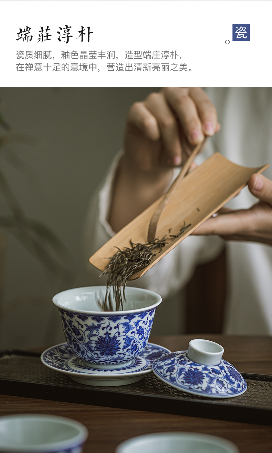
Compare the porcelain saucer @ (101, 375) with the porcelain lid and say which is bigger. the porcelain saucer
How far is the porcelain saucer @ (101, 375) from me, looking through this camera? approx. 487 mm
